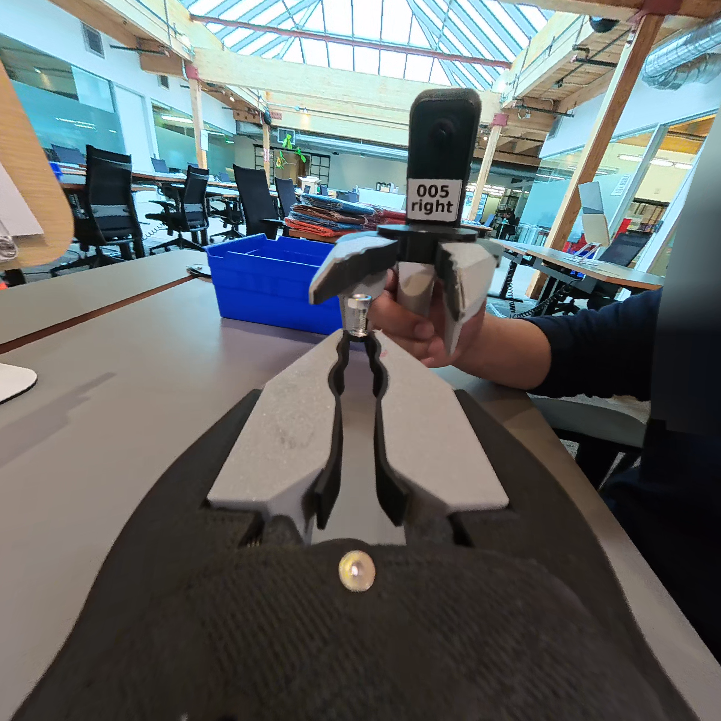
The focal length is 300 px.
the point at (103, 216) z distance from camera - 2376 mm
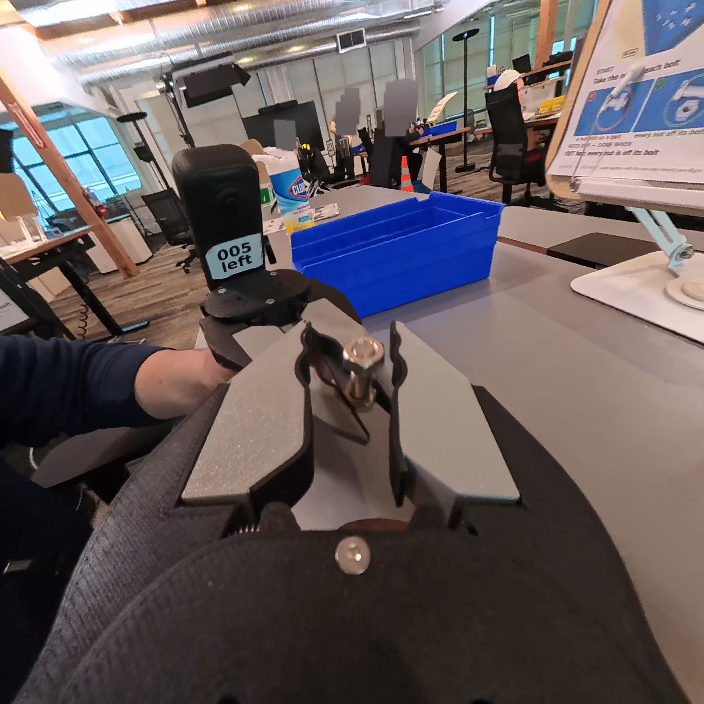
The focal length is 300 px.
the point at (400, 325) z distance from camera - 127 mm
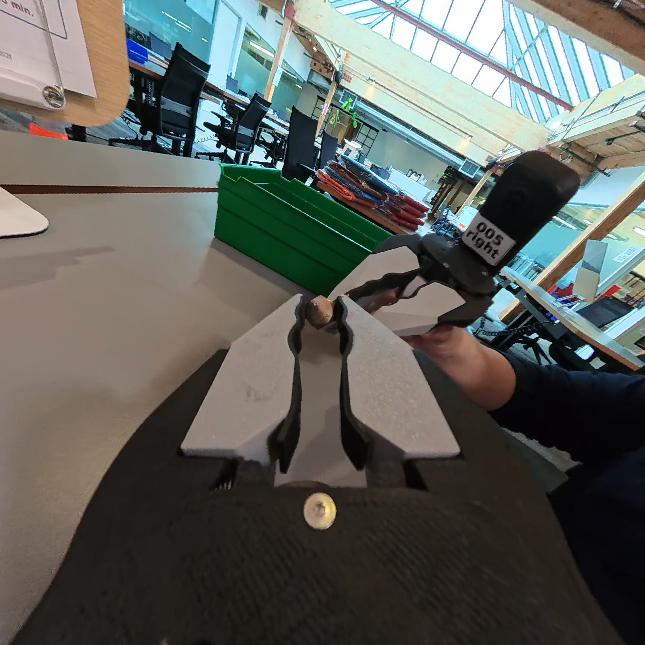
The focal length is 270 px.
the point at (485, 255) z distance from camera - 232 mm
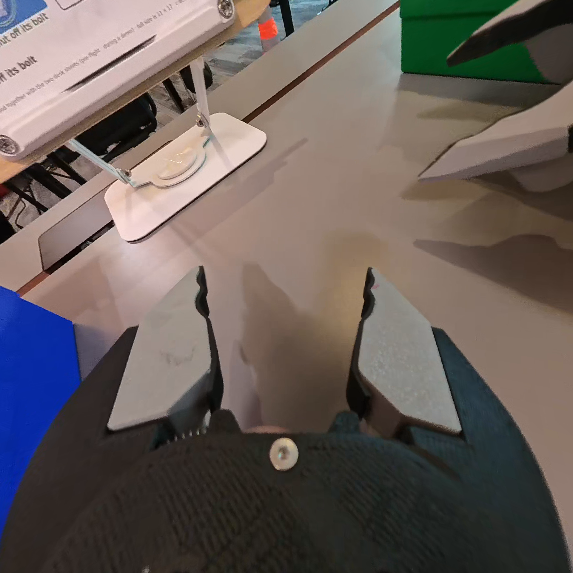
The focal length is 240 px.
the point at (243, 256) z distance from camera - 229 mm
